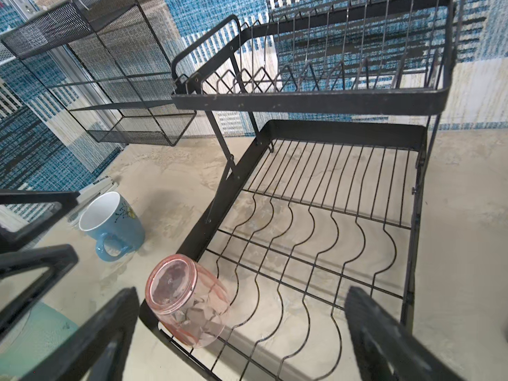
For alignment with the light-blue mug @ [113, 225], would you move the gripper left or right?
Left.

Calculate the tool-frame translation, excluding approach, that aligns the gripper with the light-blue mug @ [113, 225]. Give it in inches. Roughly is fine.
9 inches left and 7 inches down.

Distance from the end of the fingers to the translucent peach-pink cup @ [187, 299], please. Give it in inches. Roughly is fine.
8 inches.

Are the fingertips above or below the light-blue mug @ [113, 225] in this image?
Below.

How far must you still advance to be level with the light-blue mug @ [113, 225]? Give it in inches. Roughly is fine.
11 inches.

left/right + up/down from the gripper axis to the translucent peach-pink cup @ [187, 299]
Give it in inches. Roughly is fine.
2 inches left and 6 inches down.

